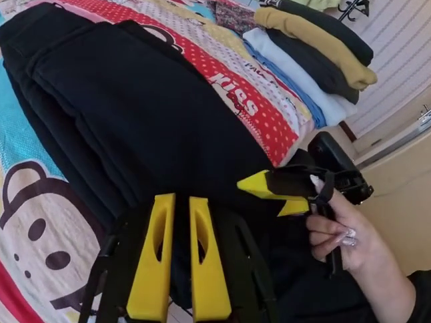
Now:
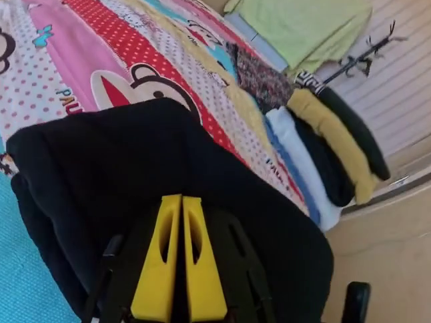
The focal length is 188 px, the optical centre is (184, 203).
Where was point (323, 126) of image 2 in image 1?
[288, 25]
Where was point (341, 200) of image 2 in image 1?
[335, 86]
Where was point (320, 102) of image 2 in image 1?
[281, 11]
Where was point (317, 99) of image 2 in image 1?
[278, 9]
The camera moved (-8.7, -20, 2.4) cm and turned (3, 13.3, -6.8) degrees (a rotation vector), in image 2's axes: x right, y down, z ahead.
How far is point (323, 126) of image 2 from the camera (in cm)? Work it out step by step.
Match in image 1: (288, 25)
Lens distortion: too large to triangulate
Estimated depth ≈ 34.1 cm
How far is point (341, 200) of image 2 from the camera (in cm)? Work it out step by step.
Match in image 1: (335, 86)
Lens distortion: too large to triangulate
Estimated depth ≈ 37.3 cm
